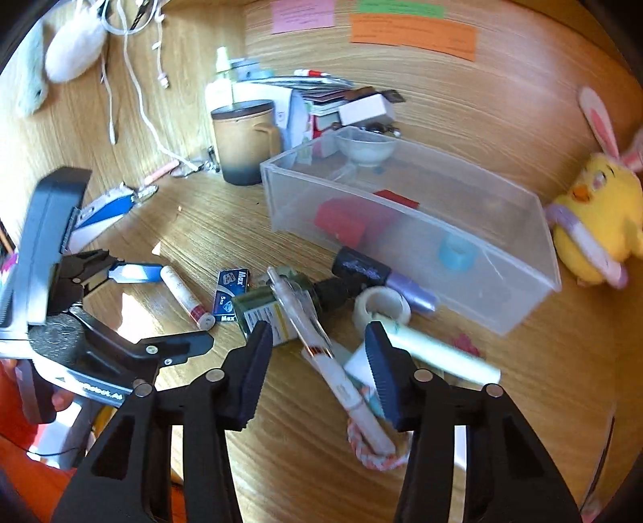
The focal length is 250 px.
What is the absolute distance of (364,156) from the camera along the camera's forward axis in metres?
0.313

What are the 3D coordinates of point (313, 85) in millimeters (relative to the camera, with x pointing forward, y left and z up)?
(288, 6, 262)

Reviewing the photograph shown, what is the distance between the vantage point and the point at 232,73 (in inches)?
11.22

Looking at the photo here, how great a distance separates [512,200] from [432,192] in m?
0.107

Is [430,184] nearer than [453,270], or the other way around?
[453,270]

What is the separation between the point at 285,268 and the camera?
212 millimetres

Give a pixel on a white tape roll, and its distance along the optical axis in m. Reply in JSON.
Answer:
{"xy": [382, 308], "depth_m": 0.169}

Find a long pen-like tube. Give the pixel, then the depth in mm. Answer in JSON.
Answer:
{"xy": [322, 346], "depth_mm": 130}

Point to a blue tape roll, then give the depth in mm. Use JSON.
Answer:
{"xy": [456, 252], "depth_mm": 149}

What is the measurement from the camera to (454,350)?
0.136 meters

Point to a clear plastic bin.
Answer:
[523, 298]

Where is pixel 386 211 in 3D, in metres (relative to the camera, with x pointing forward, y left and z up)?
(0.164, -0.048, 0.039)

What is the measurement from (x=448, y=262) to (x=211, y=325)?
181mm

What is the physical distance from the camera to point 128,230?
279 mm

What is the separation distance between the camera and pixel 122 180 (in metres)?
0.332

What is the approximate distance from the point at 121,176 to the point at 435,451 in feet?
1.715

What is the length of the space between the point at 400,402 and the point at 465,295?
0.135 m

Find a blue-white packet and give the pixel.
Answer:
(105, 213)

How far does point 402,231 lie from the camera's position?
167 mm

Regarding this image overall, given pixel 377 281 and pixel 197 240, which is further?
pixel 197 240

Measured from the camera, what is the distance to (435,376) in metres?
0.073

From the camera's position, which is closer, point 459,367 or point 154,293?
point 459,367
